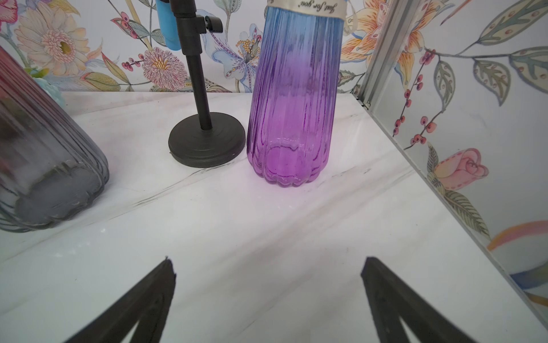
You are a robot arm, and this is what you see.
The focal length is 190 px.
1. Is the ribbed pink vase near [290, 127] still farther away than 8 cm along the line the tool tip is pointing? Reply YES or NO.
YES
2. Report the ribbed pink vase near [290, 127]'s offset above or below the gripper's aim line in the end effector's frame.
Estimate: 3.5 cm up.
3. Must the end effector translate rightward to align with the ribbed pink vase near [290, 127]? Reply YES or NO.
YES
